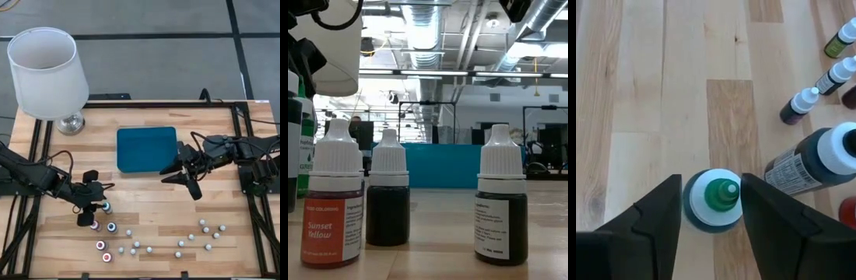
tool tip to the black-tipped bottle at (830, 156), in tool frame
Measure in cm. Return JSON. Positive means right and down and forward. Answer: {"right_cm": 6.5, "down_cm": -0.2, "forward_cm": 2.8}
